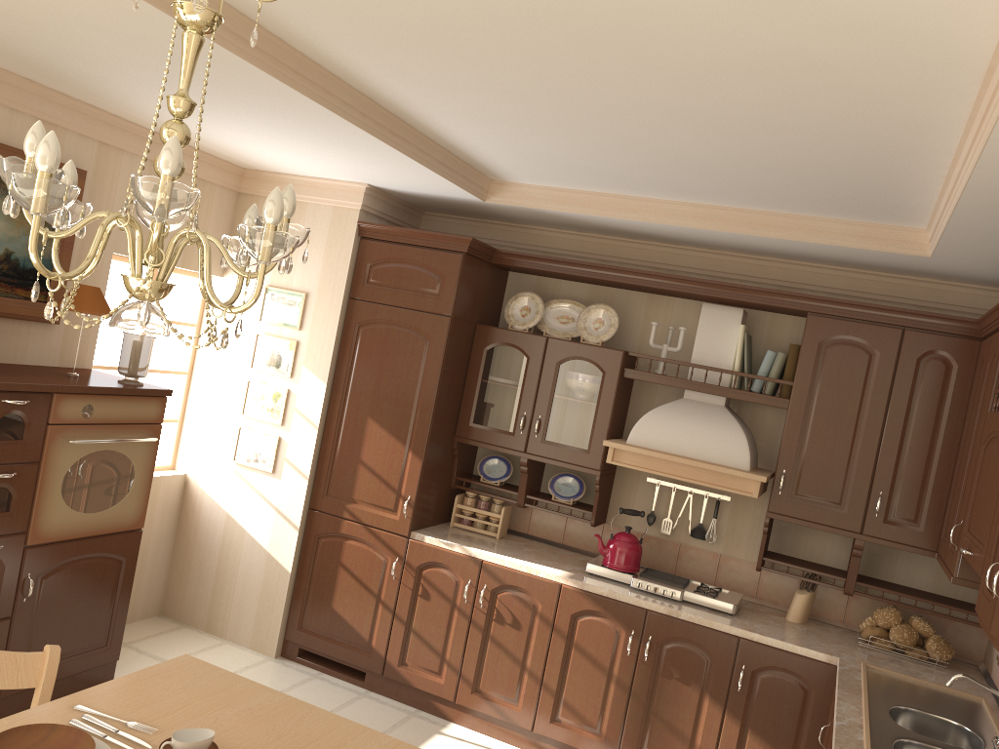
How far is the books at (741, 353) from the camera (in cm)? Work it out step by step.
Endpoints: (746, 325), (737, 388)
Actual size ~ 30.7 cm
Apparent size = sqrt((746 - 737)**2 + (388 - 325)**2) = 64 px
Focal length ~ 870 px
Distance = focal length * actual size / apparent size = 870 * 30.7 / 64 = 417.3 cm
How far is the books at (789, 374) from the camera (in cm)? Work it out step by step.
Endpoints: (795, 344), (784, 398)
Actual size ~ 26.3 cm
Apparent size = sqrt((795 - 784)**2 + (398 - 344)**2) = 55 px
Distance = focal length * actual size / apparent size = 870 * 26.3 / 55 = 416.0 cm
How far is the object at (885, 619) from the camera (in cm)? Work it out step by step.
Endpoints: (873, 618), (902, 618)
Actual size ~ 12.8 cm
Apparent size = 902 - 873 = 29 px
Distance = focal length * actual size / apparent size = 870 * 12.8 / 29 = 384.0 cm
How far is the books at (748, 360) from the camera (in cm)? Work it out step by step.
Endpoints: (747, 330), (747, 390)
Actual size ~ 29.1 cm
Apparent size = 390 - 330 = 60 px
Distance = focal length * actual size / apparent size = 870 * 29.1 / 60 = 421.9 cm
